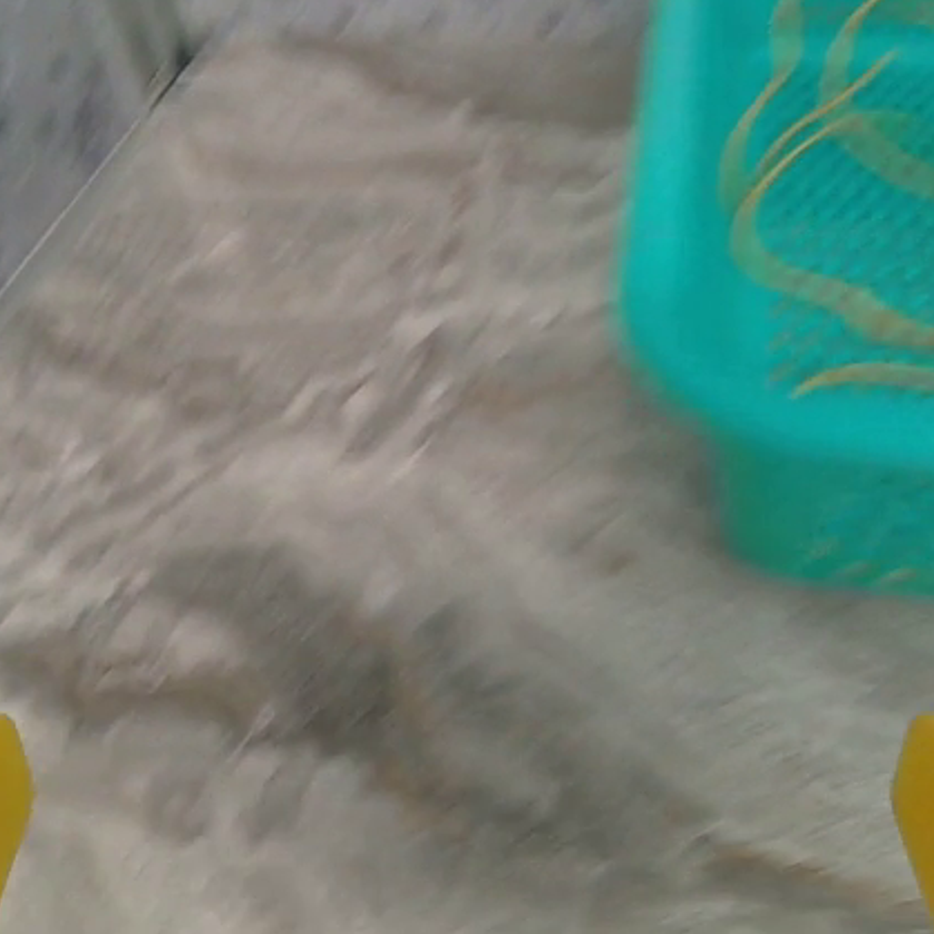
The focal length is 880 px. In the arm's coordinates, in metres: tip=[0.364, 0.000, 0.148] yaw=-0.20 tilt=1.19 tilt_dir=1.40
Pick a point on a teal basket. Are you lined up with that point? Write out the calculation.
Teal basket: pixel (843, 518)
Where the gripper would land, going straight down: below the image
Error right in the image ≈ 0.078 m
Error up in the image ≈ 0.078 m
Image right, in the arm's axes = (cos(yaw), sin(yaw)) = (cos(-0.20), sin(-0.20)) = (0.980, -0.199)
Image up, in the arm's axes = (-sin(yaw), cos(yaw)) = (0.199, 0.980)
Move = error right * image right + error up * image up = 0.078 * (0.980, -0.199) + 0.078 * (0.199, 0.980) = (0.092, 0.061) m
Goal = tip + move = (0.364, 0.000) + (0.092, 0.061) = (0.456, 0.061) m
Length of the move = sqrt(0.092^2 + 0.061^2) = 0.110 m
Lined up (within 0.02 m)? 0.110 >= 0.02, so no
